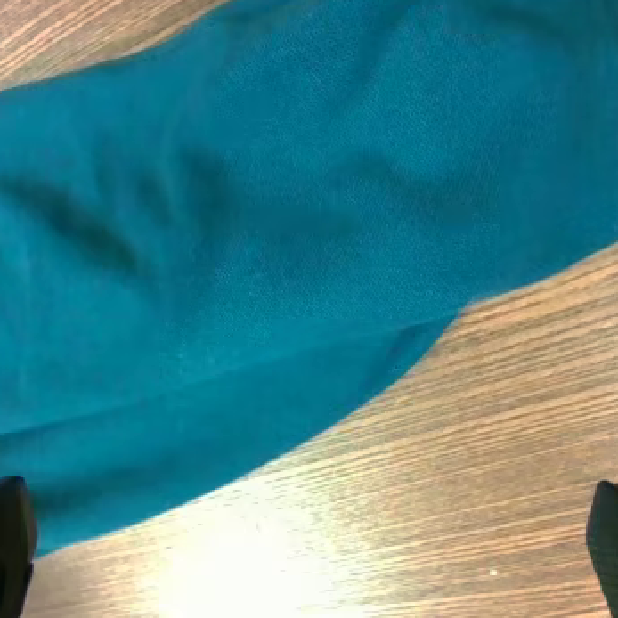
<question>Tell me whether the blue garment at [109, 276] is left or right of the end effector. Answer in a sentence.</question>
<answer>To bring the tool in line with the blue garment at [109, 276], nudge it left.</answer>
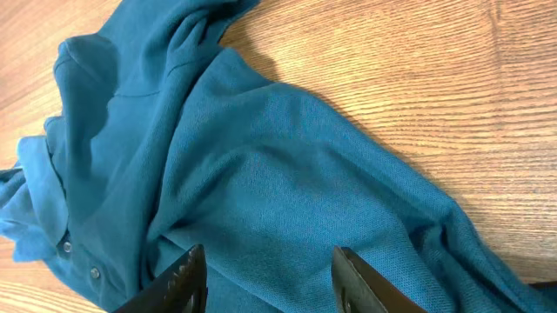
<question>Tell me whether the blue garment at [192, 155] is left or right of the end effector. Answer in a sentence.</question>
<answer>To bring the tool in line with the blue garment at [192, 155], nudge it left.</answer>
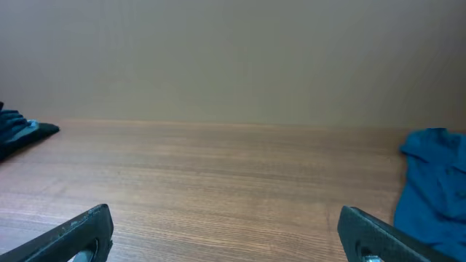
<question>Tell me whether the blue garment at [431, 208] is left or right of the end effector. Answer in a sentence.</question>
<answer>To bring the tool in line with the blue garment at [431, 208], nudge it right.</answer>
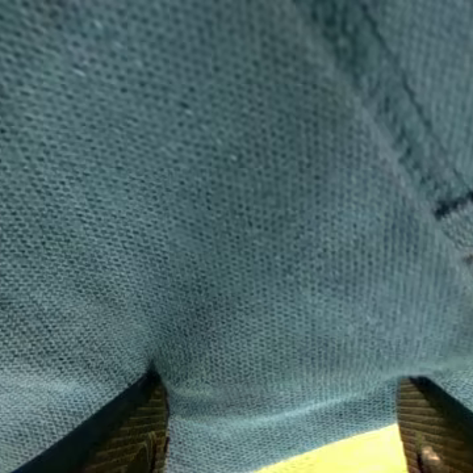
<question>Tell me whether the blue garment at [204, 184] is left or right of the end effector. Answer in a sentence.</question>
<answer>To bring the tool in line with the blue garment at [204, 184], nudge it left.</answer>
